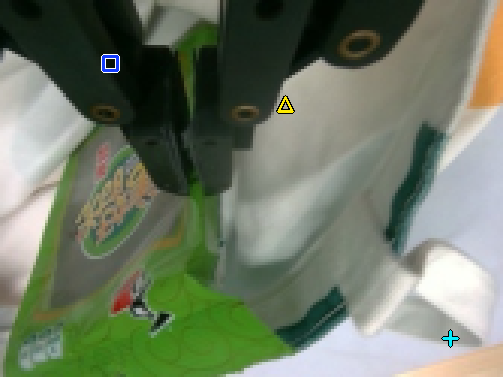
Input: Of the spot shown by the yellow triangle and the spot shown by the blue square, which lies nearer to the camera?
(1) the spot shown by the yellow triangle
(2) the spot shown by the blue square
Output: 2
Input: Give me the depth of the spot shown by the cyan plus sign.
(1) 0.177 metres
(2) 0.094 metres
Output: 1
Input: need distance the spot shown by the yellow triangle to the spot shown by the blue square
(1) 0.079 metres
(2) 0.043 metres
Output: 1
